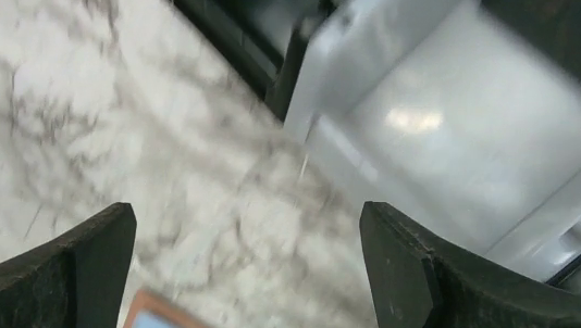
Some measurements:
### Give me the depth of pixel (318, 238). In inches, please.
10in

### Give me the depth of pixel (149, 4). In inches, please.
12in

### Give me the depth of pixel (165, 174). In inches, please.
12in

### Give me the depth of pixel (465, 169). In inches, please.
9in

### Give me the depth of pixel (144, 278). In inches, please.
12in

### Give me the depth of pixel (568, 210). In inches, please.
7in

